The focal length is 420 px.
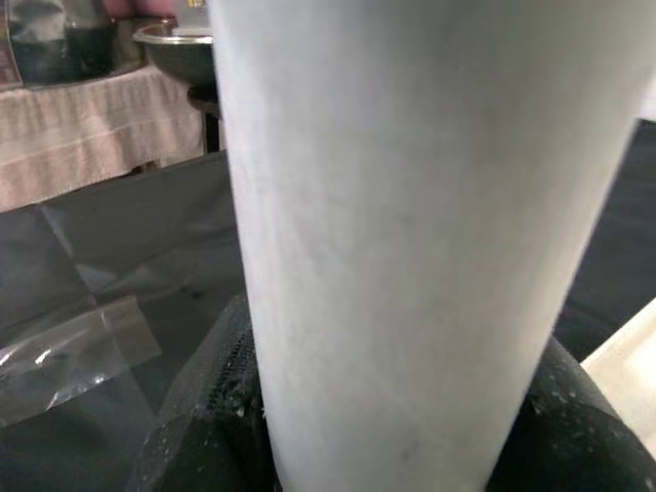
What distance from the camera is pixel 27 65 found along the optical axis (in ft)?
2.120

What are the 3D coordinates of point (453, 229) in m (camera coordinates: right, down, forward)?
(0.014, -0.001, 0.046)

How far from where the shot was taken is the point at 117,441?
20.1 centimetres

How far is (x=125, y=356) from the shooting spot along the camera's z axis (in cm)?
24.1

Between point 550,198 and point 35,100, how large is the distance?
824 mm

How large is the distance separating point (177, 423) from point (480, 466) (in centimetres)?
4.3

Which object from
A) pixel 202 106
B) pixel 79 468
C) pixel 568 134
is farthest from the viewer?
pixel 202 106

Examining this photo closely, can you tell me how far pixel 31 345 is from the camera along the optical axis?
246 millimetres

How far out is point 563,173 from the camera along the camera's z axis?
0.044 m

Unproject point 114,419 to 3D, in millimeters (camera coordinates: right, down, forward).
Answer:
(-108, 90, 210)

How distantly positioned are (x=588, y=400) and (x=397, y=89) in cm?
5.3

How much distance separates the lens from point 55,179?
712 millimetres

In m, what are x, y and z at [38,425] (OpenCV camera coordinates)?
(-0.144, 0.092, 0.206)

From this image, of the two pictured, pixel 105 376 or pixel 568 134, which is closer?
pixel 568 134

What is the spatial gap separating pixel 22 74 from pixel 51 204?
0.417 m

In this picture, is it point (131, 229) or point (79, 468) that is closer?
point (79, 468)

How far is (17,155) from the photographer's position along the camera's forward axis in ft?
2.198

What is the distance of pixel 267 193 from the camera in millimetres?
51

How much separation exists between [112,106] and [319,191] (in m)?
0.825

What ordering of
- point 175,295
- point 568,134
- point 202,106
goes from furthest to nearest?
point 202,106 → point 175,295 → point 568,134

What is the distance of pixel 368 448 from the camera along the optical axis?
0.055 m

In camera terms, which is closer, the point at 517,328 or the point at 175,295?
the point at 517,328

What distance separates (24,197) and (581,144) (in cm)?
84.0
